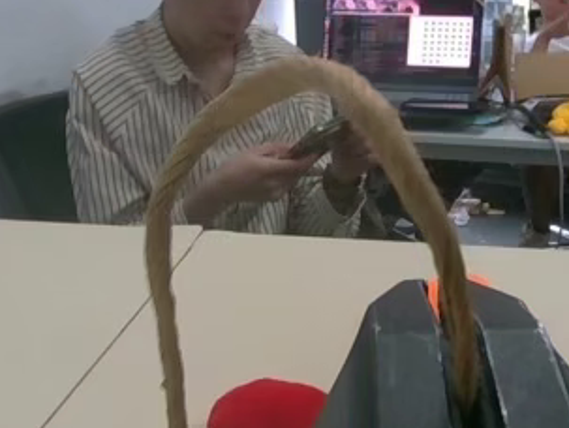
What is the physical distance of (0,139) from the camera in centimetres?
105.5

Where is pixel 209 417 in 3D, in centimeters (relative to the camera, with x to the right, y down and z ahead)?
(-4.5, 12.4, 45.2)

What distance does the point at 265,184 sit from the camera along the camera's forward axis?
947 millimetres

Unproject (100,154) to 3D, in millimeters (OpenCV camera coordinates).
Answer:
(-245, -79, 1028)

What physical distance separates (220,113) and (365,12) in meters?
1.377

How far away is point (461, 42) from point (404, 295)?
4.462 feet

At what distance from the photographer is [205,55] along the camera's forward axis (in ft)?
3.390

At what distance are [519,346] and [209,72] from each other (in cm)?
101.1

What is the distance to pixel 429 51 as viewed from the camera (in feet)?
4.548

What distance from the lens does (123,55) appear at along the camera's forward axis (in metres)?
1.039

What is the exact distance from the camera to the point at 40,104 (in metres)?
1.117

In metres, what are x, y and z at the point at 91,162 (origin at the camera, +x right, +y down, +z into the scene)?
(-0.259, -0.069, 1.033)

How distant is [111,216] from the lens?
3.401ft

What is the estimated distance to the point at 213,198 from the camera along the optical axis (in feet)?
3.177

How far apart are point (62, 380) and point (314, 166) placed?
515mm

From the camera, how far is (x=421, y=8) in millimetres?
1375
